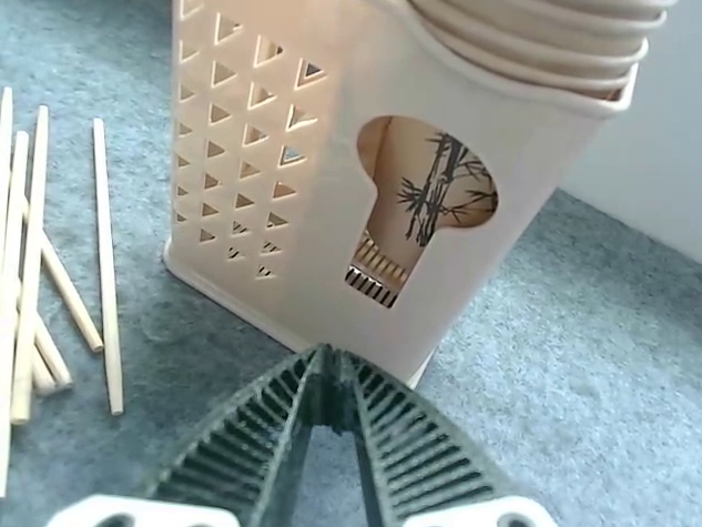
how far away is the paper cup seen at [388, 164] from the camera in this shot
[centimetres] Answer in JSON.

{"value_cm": 16.6}

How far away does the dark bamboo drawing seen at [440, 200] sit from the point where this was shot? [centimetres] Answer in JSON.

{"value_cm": 16.2}

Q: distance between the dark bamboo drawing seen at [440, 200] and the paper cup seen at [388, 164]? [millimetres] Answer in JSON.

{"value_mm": 21}

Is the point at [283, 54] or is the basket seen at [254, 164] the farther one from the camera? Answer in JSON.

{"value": "basket seen at [254, 164]"}

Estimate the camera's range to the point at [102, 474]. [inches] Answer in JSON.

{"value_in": 7.0}

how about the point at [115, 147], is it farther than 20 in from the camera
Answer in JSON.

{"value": false}

